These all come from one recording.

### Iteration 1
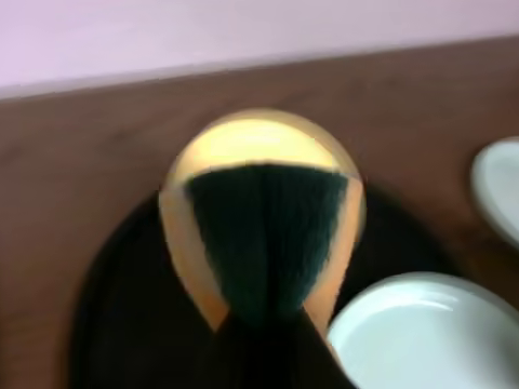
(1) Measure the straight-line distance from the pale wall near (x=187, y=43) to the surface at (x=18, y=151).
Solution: roughly 0.234 m

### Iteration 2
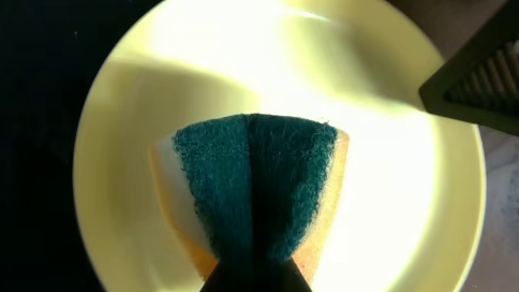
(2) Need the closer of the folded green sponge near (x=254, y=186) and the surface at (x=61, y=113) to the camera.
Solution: The folded green sponge near (x=254, y=186), it seems.

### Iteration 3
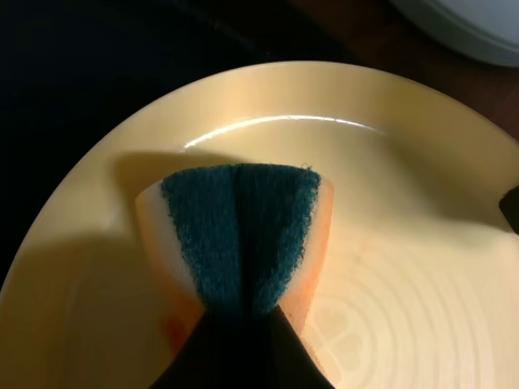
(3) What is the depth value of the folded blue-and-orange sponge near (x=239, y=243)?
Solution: The camera is 0.085 m from the folded blue-and-orange sponge near (x=239, y=243).
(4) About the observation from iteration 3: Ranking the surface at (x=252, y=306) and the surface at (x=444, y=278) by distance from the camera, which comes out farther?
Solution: Looks like the surface at (x=444, y=278).
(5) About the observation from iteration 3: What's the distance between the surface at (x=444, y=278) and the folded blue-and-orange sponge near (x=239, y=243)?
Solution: Looks like 0.087 m.
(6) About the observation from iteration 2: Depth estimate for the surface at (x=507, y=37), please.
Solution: I'd say 0.127 m.
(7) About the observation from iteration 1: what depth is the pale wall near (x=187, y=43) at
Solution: Roughly 0.449 m from the viewpoint.
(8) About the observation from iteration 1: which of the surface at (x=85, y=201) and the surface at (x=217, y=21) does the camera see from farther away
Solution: The surface at (x=217, y=21) is the more distant one.
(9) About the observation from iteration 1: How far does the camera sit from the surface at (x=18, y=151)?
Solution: I'd estimate 0.376 m.
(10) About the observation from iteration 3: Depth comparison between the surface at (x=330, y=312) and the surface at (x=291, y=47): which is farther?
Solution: The farther one is the surface at (x=291, y=47).
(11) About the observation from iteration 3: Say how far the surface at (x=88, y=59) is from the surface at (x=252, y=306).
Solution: Around 0.131 m, point to point.
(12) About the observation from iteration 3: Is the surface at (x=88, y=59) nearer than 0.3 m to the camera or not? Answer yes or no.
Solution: yes
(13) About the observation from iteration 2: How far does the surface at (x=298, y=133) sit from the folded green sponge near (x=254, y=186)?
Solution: Looks like 0.018 m.
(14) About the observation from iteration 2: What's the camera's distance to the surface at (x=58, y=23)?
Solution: Close to 0.165 m.
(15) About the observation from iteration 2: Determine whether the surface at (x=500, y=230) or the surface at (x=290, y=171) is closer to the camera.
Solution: The surface at (x=290, y=171) is the nearer one.
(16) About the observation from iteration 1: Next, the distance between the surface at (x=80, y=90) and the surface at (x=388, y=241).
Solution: They're about 0.411 m apart.
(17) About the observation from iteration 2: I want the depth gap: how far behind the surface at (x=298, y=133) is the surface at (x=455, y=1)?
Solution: Roughly 0.187 m farther from the camera.
